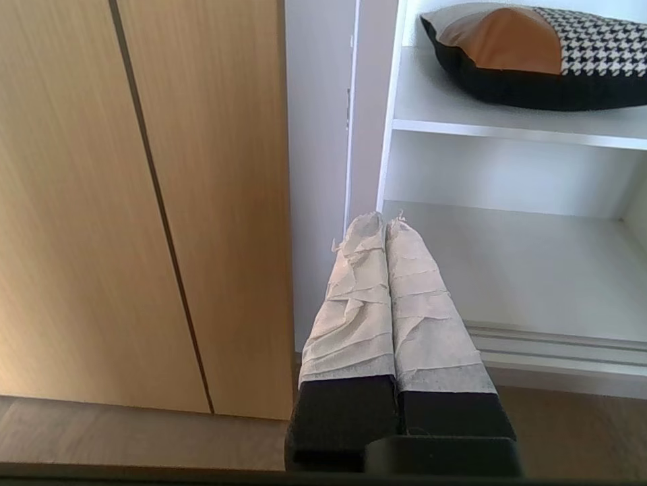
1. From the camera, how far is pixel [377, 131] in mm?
624
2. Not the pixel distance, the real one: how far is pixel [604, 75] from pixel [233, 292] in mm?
674
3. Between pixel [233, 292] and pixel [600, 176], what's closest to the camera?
pixel [233, 292]
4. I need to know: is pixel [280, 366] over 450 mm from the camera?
yep
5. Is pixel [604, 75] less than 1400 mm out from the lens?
yep
